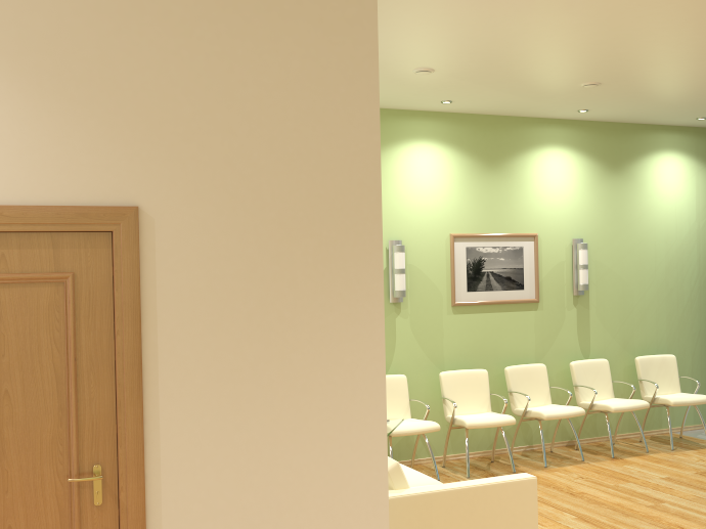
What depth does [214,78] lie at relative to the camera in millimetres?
3695

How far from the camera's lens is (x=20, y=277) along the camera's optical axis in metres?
3.42

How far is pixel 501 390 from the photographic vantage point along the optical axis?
8.90m

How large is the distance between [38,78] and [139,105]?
37 centimetres

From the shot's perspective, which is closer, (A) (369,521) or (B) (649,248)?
(A) (369,521)

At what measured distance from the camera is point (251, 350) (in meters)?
3.74

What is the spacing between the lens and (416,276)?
8.56 meters

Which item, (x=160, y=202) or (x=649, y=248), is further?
(x=649, y=248)

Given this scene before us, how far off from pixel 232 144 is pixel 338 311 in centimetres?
82

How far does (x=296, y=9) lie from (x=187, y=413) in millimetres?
1721

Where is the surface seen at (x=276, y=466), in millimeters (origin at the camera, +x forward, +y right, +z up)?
(3769, -314, -834)

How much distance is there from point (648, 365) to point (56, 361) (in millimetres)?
7226

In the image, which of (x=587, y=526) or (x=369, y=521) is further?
(x=587, y=526)

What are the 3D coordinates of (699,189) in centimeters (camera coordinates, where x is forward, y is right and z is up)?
(988, 384, 83)

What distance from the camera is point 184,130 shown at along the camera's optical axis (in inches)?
144

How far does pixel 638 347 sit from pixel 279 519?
263 inches

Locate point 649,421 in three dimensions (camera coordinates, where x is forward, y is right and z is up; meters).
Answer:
(9.58, 3.18, -1.68)

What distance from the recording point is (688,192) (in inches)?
386

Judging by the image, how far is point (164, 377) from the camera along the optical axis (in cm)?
360

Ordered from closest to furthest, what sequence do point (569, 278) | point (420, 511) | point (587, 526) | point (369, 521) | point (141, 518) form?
point (141, 518) → point (369, 521) → point (420, 511) → point (587, 526) → point (569, 278)

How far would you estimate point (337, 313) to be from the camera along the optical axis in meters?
3.88

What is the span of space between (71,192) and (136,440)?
98 cm

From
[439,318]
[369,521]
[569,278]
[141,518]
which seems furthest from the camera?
[569,278]
